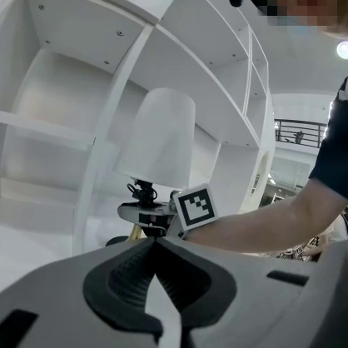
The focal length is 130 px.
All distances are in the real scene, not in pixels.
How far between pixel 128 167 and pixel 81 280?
0.171 metres

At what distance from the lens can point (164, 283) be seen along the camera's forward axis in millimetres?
86

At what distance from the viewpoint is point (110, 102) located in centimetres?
15.6

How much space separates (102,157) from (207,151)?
1.862 feet

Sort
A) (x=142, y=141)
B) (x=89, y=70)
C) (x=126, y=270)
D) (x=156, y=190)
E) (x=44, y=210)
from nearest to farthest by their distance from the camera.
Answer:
(x=126, y=270)
(x=142, y=141)
(x=44, y=210)
(x=89, y=70)
(x=156, y=190)

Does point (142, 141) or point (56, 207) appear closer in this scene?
point (142, 141)

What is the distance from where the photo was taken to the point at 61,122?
275 mm

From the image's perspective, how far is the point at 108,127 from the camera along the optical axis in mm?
162

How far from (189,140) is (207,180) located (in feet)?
1.974

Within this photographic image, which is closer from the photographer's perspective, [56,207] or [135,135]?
[135,135]

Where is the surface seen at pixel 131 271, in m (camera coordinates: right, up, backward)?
(-0.027, -0.065, -0.067)

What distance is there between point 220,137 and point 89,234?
742mm

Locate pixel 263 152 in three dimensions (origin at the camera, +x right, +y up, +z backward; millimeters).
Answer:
(1073, 257, -1368)

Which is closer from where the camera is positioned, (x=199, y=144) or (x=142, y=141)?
(x=142, y=141)

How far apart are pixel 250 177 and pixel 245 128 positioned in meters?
0.275

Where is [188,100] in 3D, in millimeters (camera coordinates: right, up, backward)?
(30, 140, -222)

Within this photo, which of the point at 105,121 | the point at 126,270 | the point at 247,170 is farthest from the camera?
the point at 247,170

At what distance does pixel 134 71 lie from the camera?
31.5 centimetres

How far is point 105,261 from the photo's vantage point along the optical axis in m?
0.059

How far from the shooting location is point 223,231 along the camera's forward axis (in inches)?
7.71

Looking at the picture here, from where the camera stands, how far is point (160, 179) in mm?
193

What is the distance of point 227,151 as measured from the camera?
0.756 meters

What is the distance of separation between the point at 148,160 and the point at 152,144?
0.027 m
